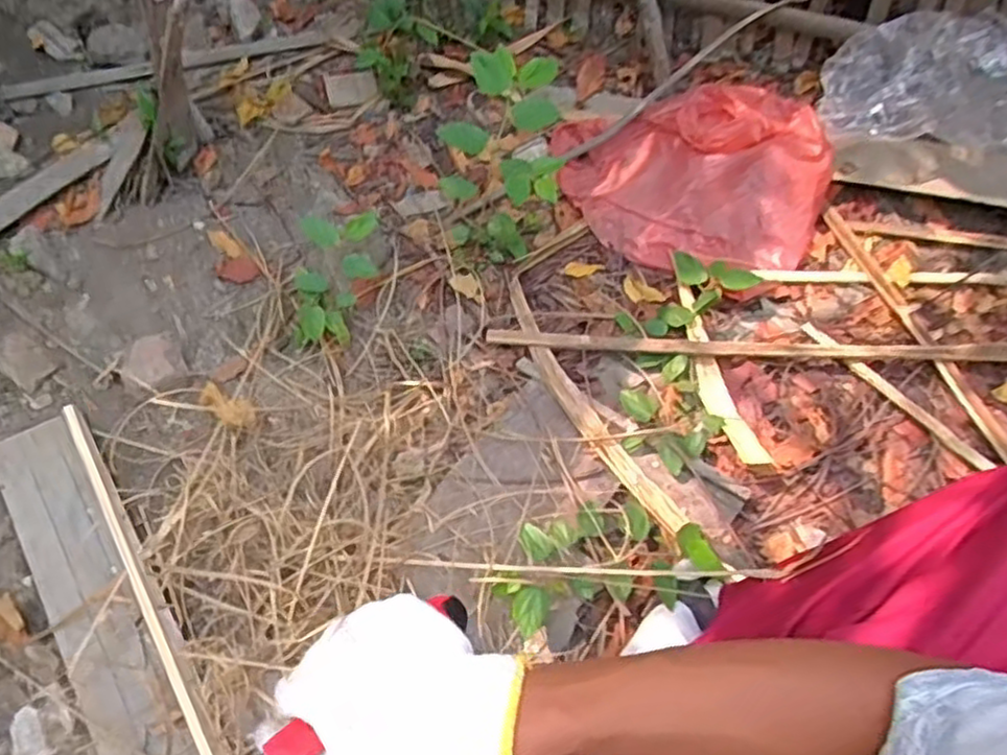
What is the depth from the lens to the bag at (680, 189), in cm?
108.9
